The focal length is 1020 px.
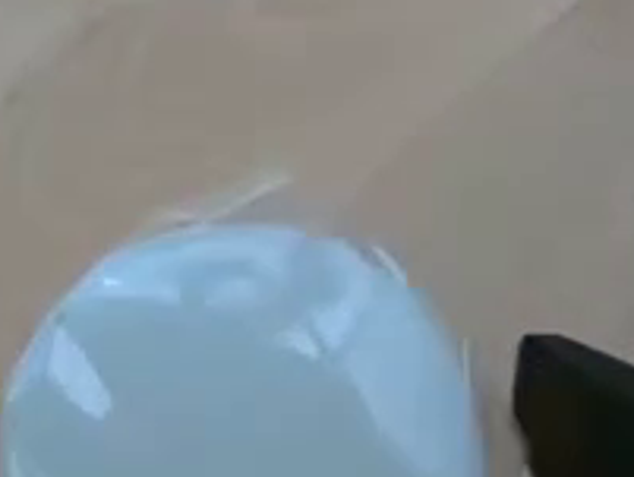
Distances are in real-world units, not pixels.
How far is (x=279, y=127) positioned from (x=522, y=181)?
4.0 centimetres

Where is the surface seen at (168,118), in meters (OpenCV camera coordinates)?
(-0.025, -0.020, 0.167)

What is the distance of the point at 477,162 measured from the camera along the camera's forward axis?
0.568 ft

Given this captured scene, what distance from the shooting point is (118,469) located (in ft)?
0.297

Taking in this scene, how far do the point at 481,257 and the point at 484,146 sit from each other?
0.72 inches

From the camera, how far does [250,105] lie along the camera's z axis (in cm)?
16.9

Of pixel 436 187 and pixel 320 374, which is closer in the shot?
pixel 320 374

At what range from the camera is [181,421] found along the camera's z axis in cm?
9.2

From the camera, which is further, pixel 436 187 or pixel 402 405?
pixel 436 187

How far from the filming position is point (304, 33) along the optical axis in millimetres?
173

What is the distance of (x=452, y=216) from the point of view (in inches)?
6.71

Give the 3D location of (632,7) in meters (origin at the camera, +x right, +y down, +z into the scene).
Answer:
(0.051, -0.039, 0.183)

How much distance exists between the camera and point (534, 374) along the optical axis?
0.111m

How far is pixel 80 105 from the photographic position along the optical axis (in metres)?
0.165

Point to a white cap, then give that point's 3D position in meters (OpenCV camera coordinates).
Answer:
[238, 469], at (-0.007, 0.021, 0.093)

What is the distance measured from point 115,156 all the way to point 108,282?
7.3cm

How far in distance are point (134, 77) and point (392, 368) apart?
0.088 metres
